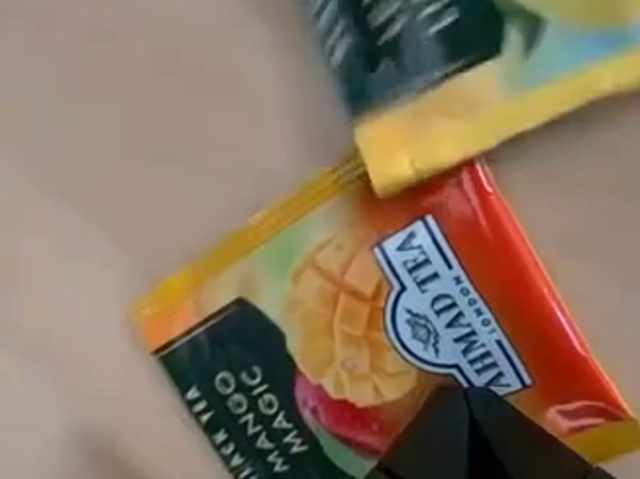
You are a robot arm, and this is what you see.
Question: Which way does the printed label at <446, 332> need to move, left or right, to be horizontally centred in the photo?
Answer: left

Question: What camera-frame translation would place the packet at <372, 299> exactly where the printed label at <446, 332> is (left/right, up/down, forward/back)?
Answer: right by 1.2 cm / down by 0.5 cm / back by 0.3 cm

